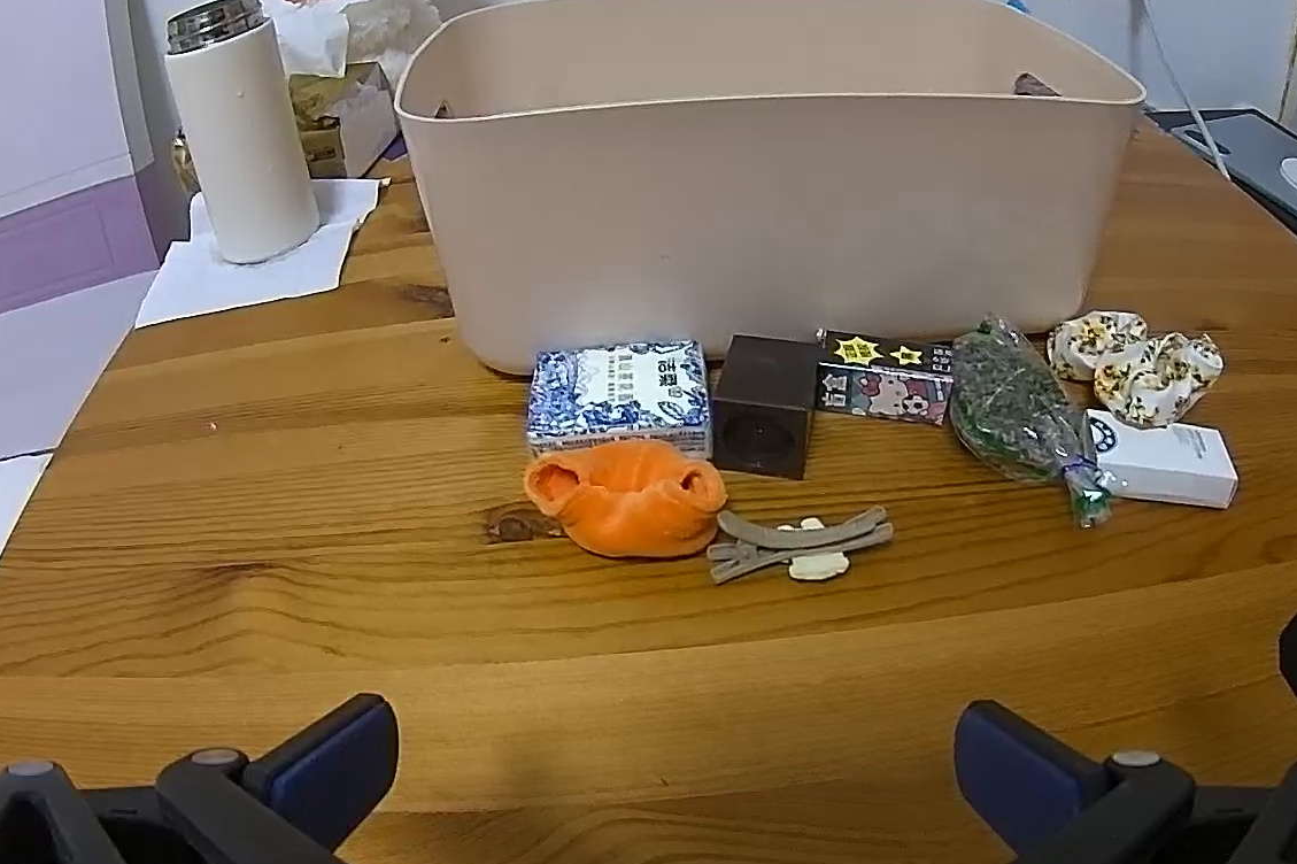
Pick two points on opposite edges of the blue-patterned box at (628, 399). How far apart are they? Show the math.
Real size ≈ 6.5 cm
Edge pixels: (527, 399), (708, 399)
Size in the image = 708 − 527 = 181 px
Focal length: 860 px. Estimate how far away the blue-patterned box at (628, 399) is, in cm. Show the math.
Distance = focal length × real size ÷ size in the image = 860 × 6.5 ÷ 181 = 30.9 cm
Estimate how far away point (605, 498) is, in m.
0.268
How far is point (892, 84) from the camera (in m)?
0.437
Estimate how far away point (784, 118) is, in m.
0.258
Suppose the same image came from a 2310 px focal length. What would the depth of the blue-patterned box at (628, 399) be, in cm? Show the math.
Distance = focal length × real size ÷ size in the image = 2310 × 6.5 ÷ 181 = 83.0 cm
